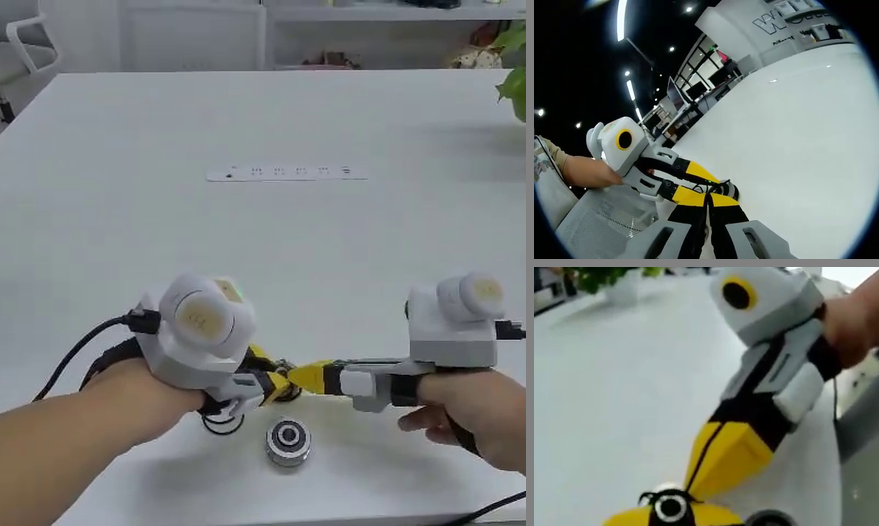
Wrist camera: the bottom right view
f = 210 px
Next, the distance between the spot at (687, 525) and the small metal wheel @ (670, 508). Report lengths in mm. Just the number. 15
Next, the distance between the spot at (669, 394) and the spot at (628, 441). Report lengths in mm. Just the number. 80
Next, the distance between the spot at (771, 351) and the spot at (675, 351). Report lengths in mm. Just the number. 214
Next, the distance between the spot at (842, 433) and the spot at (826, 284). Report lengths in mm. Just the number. 5192
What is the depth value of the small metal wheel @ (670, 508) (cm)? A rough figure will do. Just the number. 11
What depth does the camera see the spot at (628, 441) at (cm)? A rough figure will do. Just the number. 18
